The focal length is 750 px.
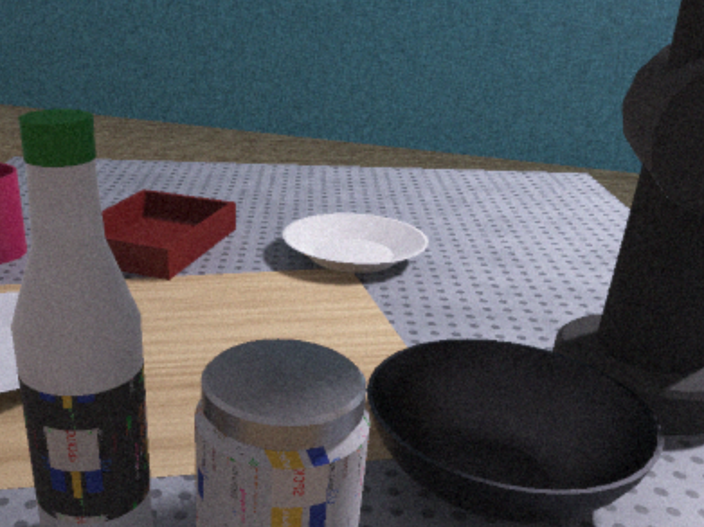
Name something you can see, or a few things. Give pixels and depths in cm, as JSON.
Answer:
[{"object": "bottle", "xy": [80, 364], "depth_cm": 30.8}]

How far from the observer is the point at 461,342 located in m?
0.527

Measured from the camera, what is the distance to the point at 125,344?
32.1cm

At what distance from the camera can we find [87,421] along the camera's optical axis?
31.9 cm

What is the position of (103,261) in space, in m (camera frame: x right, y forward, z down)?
(-0.108, 0.314, -0.001)

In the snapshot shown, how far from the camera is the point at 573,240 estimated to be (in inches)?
35.24

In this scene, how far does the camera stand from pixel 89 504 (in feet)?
1.103

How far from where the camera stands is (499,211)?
0.978 metres

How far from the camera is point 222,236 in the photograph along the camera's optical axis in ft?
2.706

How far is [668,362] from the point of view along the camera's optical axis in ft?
1.785
